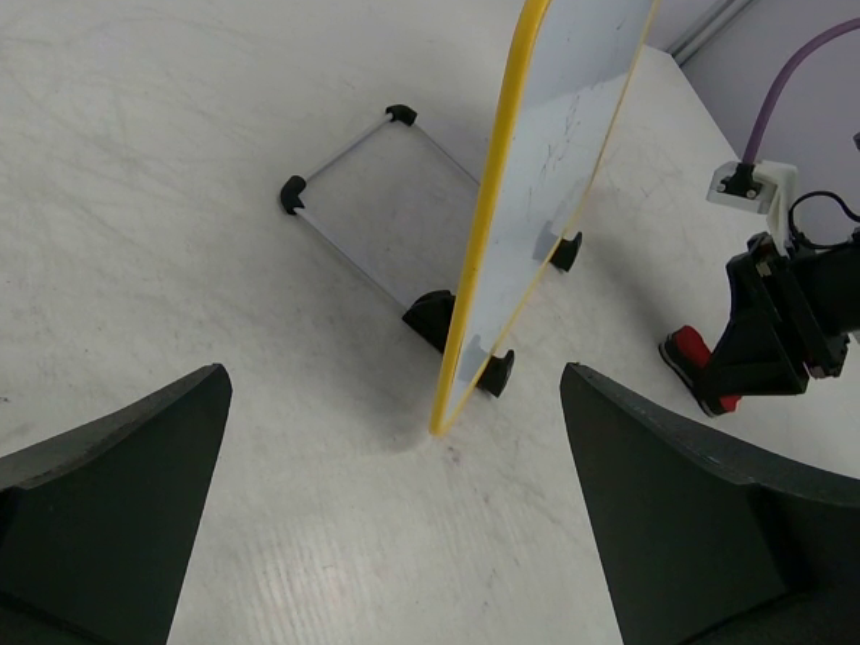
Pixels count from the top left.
Question: How far are the gripper fingertips from the whiteboard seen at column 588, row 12?
[A] 78 millimeters [B] 146 millimeters
Answer: B

